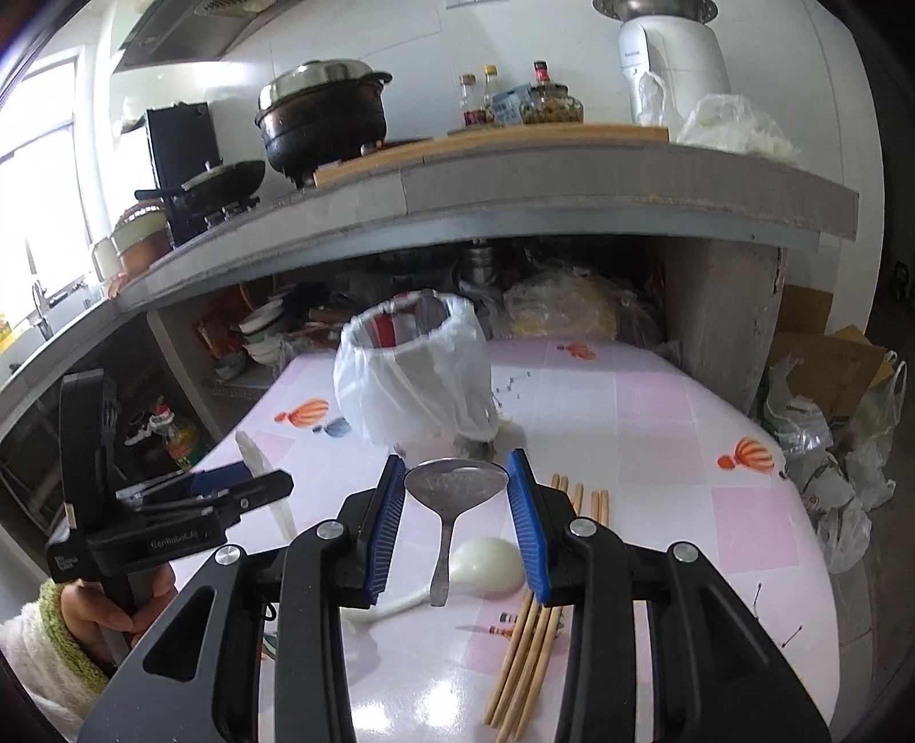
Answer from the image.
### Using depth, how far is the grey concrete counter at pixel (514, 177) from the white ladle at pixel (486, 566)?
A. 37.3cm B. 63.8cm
A

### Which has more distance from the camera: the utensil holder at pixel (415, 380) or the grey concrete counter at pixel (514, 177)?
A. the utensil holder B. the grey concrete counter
B

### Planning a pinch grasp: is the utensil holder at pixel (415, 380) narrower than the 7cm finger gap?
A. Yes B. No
B

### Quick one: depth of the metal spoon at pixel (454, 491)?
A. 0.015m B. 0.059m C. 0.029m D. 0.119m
D

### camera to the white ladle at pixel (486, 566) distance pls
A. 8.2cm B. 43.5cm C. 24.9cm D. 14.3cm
C

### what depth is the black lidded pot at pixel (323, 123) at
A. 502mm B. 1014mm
A

